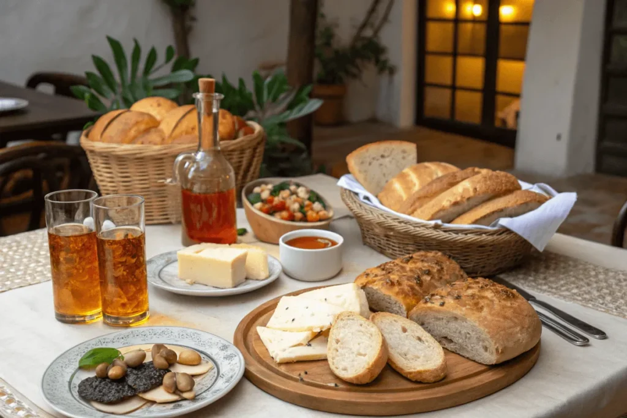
I'm wondering how far the tall drinking glass seen at x=73, y=255 is from the white ceramic plate seen at x=175, y=285. (in centimeters) A rough figure will do. Format: JSON Answer: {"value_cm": 15}
Is the camera more than 61 cm away from the white cloth napkin in basket seen at x=520, y=225? Format: JSON Answer: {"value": true}
Tell me the distance between the glass bottle with cork stopper seen at x=207, y=177 and the white cloth napkin in basket seen at x=520, y=225. (in centimeters) A rough figure will do. Format: JSON Answer: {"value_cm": 43}
Depth to the glass bottle with cork stopper, please. (in centimeters) A rough figure will do. Format: JSON Answer: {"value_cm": 146}
Estimate depth: the white ceramic plate seen at x=175, y=285. (in centimeters) A rough figure will do. Format: JSON Answer: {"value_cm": 135}
